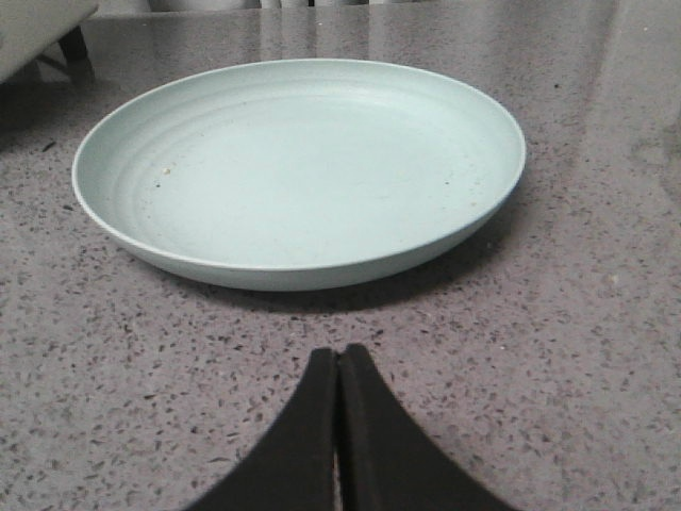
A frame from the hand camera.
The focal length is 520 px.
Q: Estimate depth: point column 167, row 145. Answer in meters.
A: 0.284
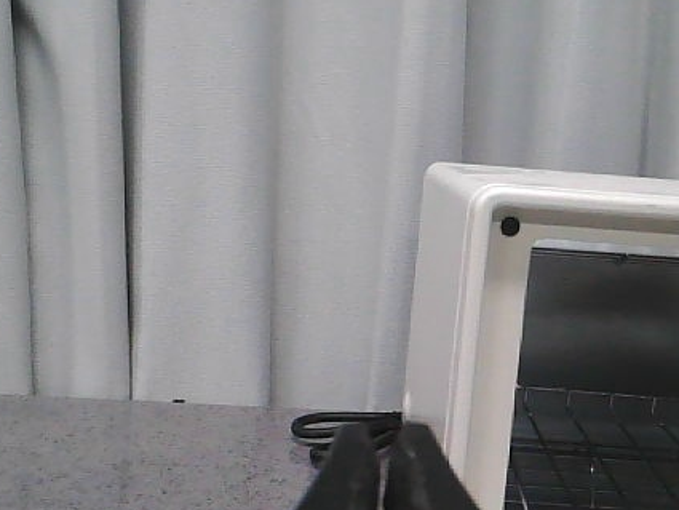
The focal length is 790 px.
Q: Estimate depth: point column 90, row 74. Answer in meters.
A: 0.585
